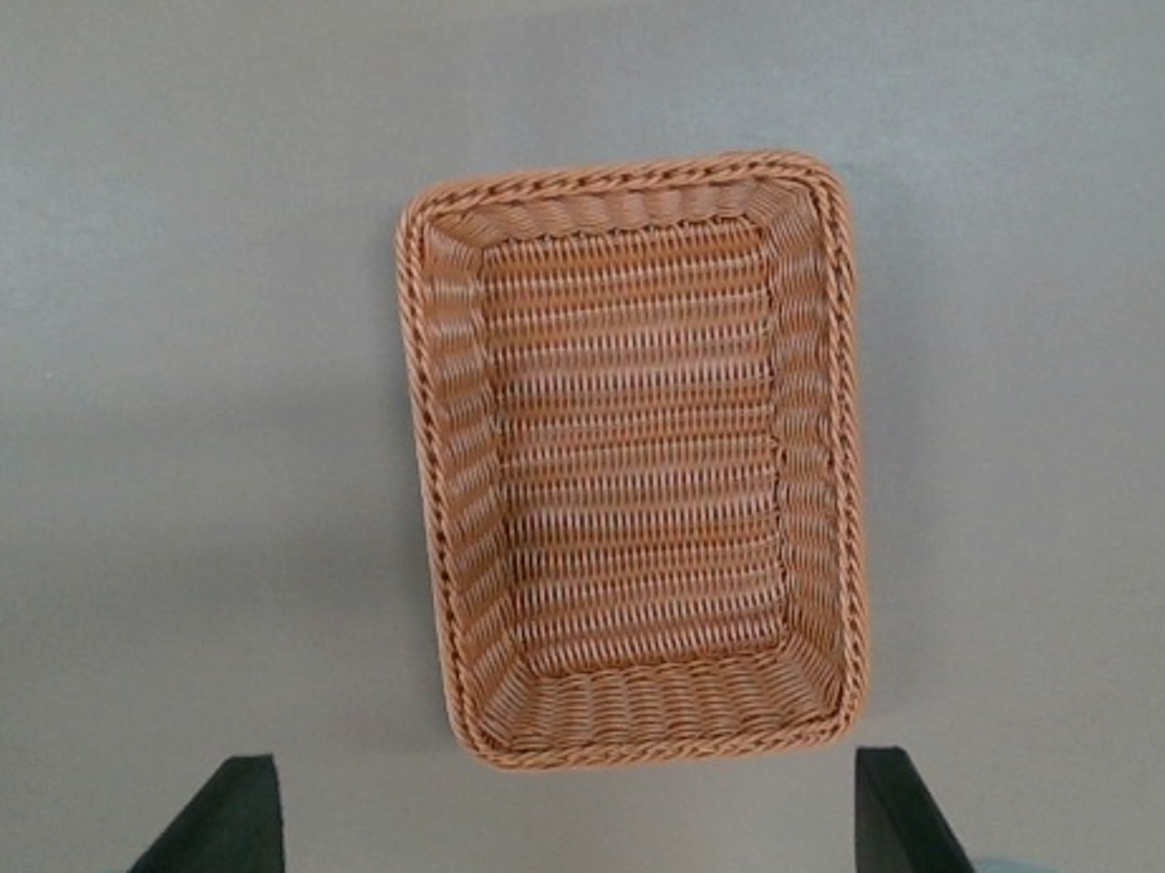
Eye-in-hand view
Measured across, the basket comes to 242 millimetres.
From the lens, the basket is about 587 millimetres away.
